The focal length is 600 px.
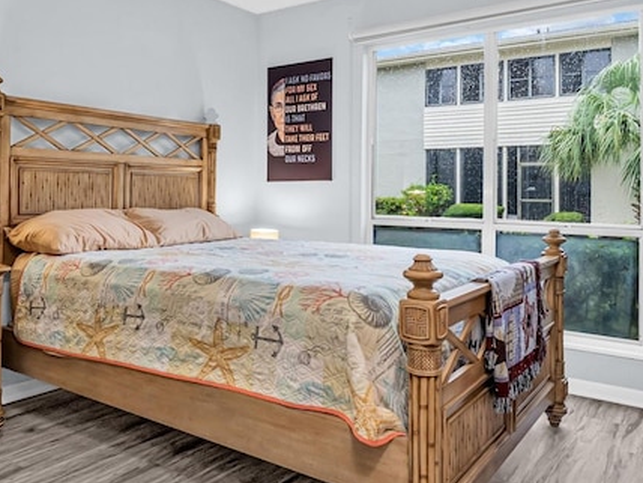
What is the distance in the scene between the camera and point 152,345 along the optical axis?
2.44 m

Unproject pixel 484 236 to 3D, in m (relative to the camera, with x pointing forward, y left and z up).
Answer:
(4.19, -1.09, 0.04)

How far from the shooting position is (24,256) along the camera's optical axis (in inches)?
120

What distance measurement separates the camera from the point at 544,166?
3.99 metres

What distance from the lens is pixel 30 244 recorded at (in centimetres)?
302

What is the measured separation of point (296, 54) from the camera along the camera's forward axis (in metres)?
4.84

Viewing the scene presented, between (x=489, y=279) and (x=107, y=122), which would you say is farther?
(x=107, y=122)

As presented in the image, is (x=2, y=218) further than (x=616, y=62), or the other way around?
(x=616, y=62)

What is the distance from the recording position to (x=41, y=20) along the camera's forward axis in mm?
3312

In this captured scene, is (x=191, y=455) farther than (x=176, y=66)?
No

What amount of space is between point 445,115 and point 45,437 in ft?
10.6

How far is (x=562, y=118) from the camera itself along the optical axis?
3918 millimetres

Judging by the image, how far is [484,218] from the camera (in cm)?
418

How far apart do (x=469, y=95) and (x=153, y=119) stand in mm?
2203

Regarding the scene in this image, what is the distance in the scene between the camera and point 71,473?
2453 millimetres

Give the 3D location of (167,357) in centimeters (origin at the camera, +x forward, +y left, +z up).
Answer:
(240, 62, -47)

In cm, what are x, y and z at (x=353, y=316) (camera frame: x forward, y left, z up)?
(194, -10, -24)

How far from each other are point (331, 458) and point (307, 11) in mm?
3750

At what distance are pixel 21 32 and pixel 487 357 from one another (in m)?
2.98

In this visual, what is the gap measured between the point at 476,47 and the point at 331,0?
121 centimetres

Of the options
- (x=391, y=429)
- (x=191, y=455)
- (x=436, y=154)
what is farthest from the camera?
(x=436, y=154)

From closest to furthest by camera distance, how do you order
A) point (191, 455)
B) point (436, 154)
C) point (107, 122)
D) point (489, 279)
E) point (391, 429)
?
point (391, 429) < point (489, 279) < point (191, 455) < point (107, 122) < point (436, 154)

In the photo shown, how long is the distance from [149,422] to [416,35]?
10.2 feet
